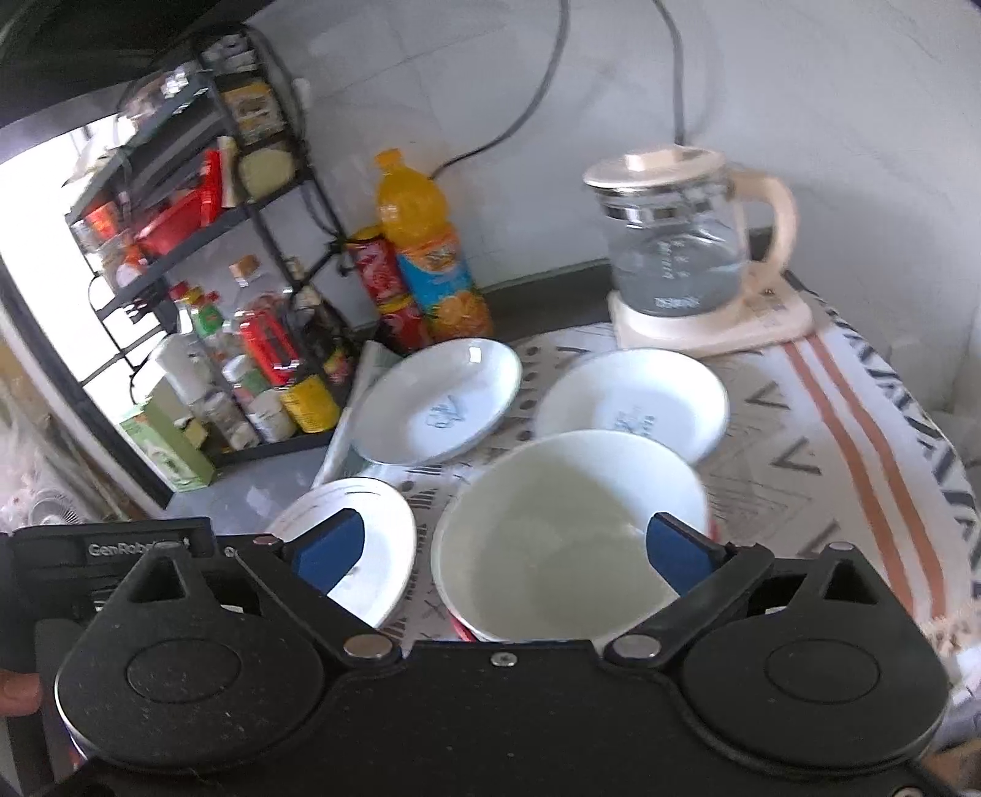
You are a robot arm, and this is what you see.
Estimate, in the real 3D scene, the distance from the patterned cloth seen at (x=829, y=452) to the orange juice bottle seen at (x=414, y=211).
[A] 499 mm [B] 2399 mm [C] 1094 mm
[A] 499 mm
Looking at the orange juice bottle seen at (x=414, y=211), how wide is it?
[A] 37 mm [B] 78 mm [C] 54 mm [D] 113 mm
[B] 78 mm
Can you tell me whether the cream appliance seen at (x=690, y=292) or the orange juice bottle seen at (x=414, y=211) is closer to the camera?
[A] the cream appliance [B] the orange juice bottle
[A] the cream appliance
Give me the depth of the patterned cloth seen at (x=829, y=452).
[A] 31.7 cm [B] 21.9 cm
[A] 31.7 cm
